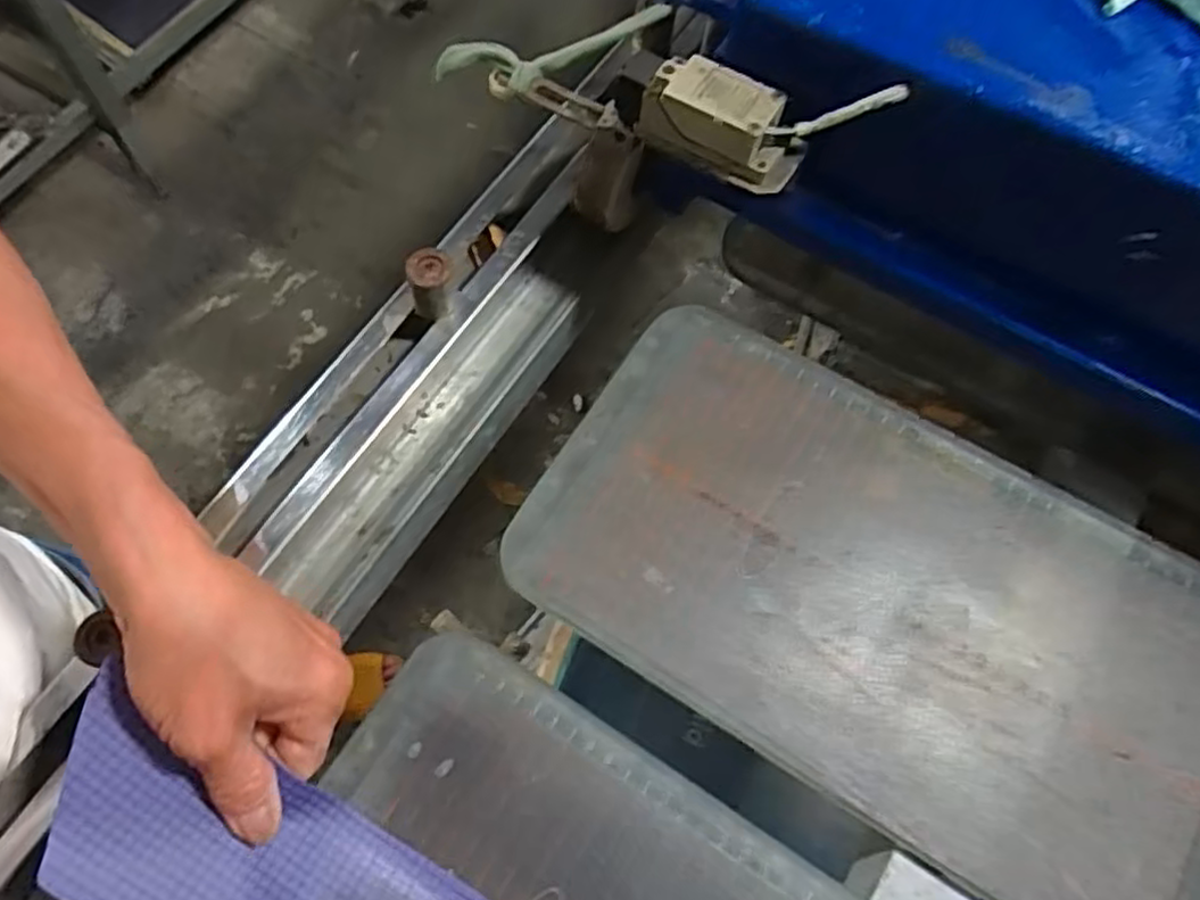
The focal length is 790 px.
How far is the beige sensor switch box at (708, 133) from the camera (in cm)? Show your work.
Endpoints: (645, 85), (801, 159)
Real size ~ 7.4 cm
Size in the image = sqrt((801 - 645)**2 + (159 - 85)**2) = 173 px
Depth = focal length * real size / size in the image = 790 * 7.4 / 173 = 33.8 cm
